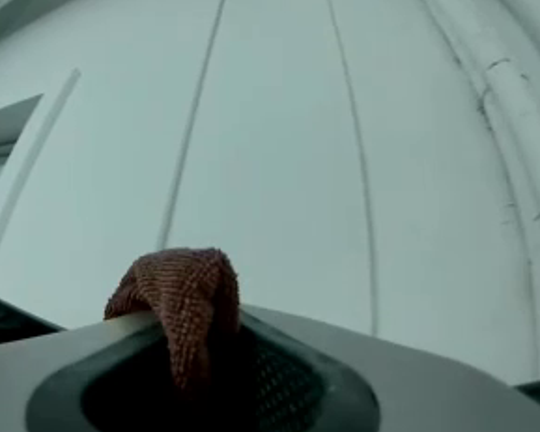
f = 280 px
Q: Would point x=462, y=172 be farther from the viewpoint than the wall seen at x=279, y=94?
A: no
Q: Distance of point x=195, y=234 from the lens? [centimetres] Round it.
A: 42 cm
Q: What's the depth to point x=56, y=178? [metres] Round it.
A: 0.53 m
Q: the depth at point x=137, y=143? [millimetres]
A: 514 mm
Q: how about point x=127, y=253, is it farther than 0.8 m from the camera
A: no
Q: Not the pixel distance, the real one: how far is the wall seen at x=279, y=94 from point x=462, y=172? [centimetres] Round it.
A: 33 cm
